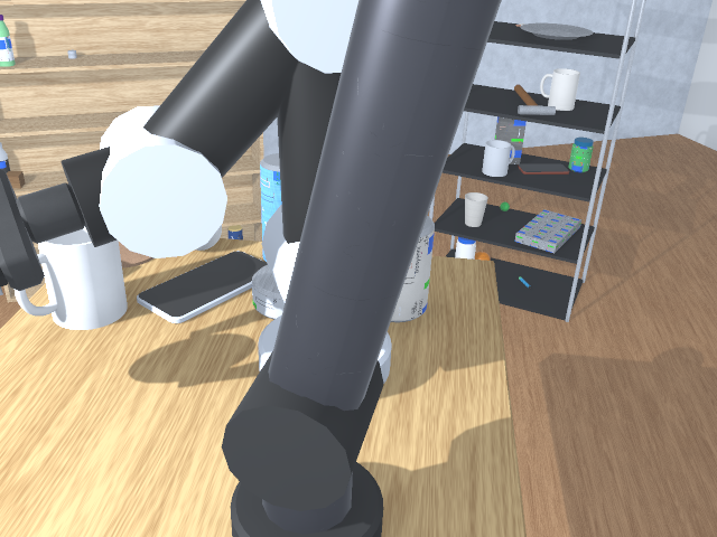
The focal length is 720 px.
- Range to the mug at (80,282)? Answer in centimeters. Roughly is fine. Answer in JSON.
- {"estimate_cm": 73}
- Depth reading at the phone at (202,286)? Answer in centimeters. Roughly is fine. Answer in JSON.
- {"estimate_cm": 83}
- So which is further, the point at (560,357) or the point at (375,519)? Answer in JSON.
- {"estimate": "point at (560,357)"}
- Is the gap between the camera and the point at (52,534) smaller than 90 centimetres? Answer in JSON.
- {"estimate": true}
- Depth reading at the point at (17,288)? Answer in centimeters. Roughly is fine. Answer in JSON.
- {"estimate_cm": 55}
